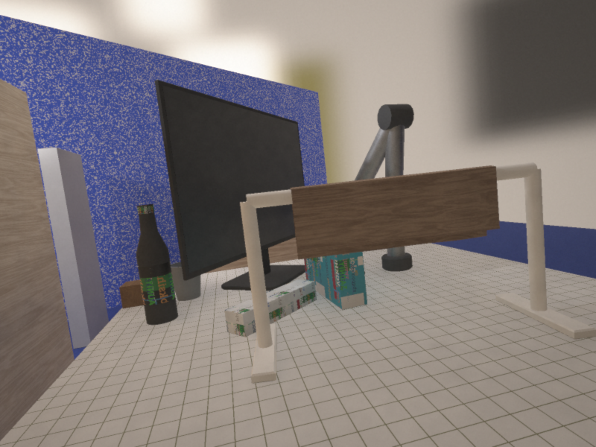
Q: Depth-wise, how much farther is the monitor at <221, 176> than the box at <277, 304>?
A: The depth gap between the box at <277, 304> and the farther monitor at <221, 176> is 0.154m.
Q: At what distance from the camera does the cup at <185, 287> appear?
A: The distance from the camera to the cup at <185, 287> comes out to 0.808m.
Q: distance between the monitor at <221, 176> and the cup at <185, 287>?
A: The 3D distance between the monitor at <221, 176> and the cup at <185, 287> comes to 0.268m.
